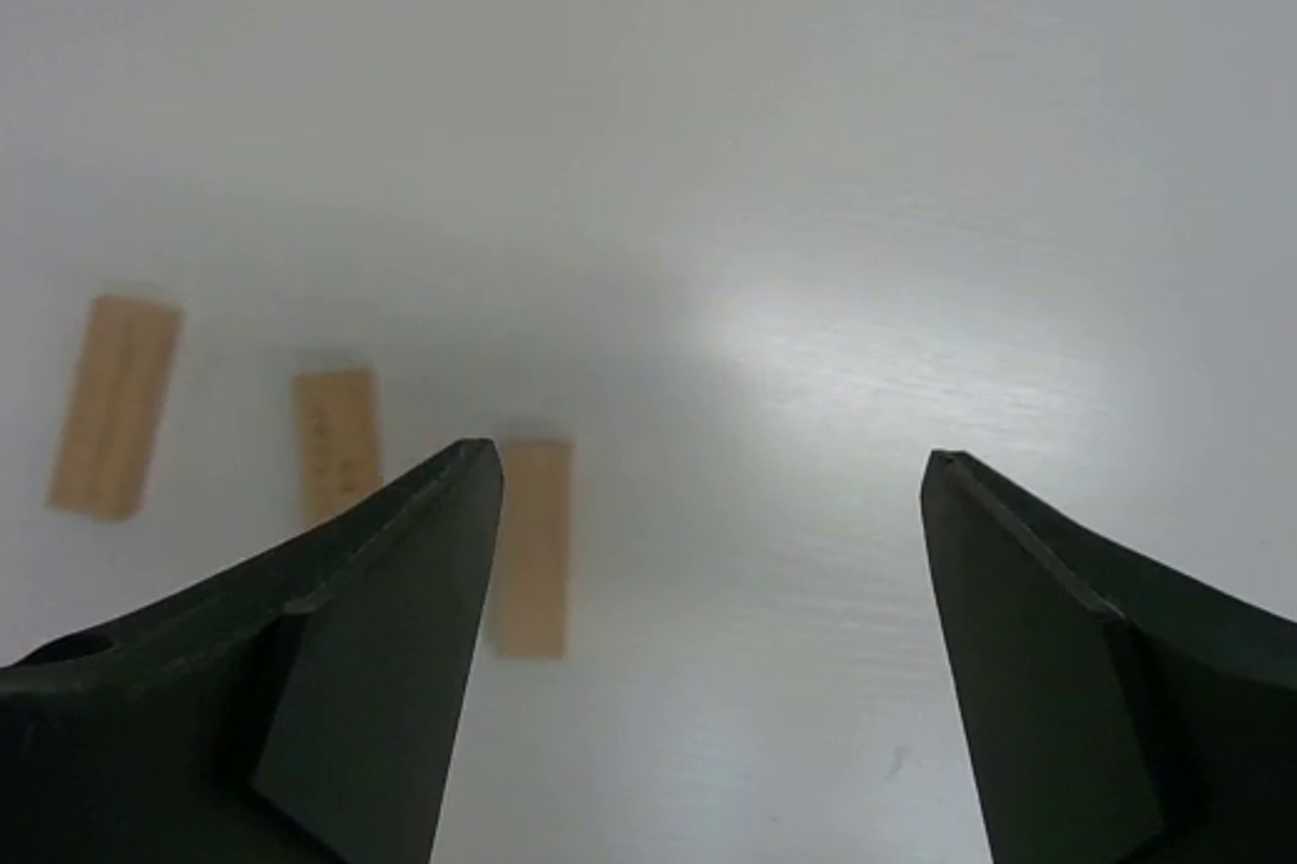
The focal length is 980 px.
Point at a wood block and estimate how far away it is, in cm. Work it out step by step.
Location: (130, 347)
Endpoints: (92, 513), (138, 299)
Apparent size = sqrt((138 - 92)^2 + (513 - 299)^2) = 219 px
Real size ≈ 7.6 cm
Depth = focal length * real size / apparent size = 980 * 7.6 / 219 = 34.0 cm
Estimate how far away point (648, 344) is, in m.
0.358
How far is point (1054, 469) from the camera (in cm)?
36.6
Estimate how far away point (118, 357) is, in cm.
33.7
